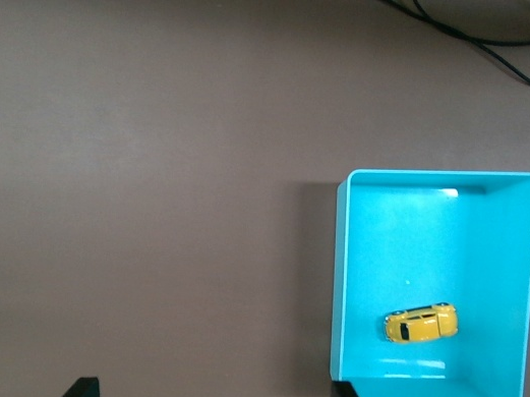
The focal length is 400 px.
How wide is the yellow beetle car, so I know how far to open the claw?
46 millimetres.

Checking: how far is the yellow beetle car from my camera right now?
567 millimetres.

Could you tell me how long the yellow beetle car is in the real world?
103 millimetres.

